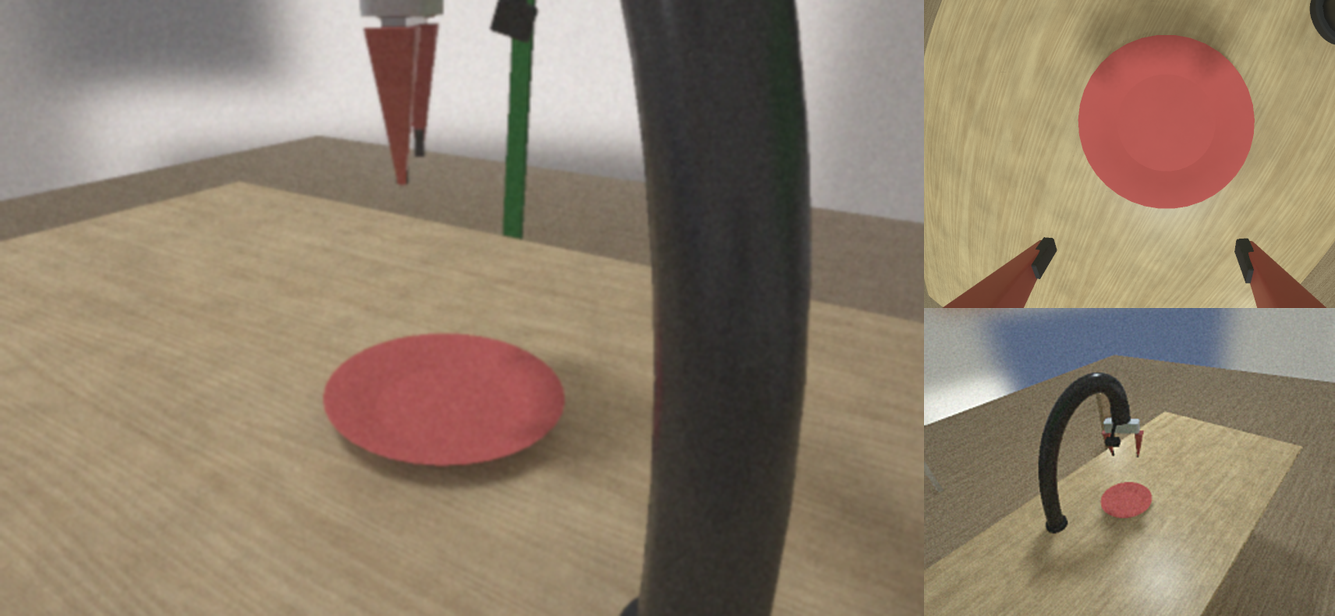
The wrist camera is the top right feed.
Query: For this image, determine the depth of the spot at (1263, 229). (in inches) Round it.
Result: 14 inches
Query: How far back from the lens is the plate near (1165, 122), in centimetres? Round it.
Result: 32 centimetres
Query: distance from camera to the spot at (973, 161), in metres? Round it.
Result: 0.39 metres
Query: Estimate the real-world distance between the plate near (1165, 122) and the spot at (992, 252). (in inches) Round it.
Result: 17 inches
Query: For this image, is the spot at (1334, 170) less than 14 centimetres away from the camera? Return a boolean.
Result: false
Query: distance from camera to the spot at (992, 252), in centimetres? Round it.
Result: 45 centimetres
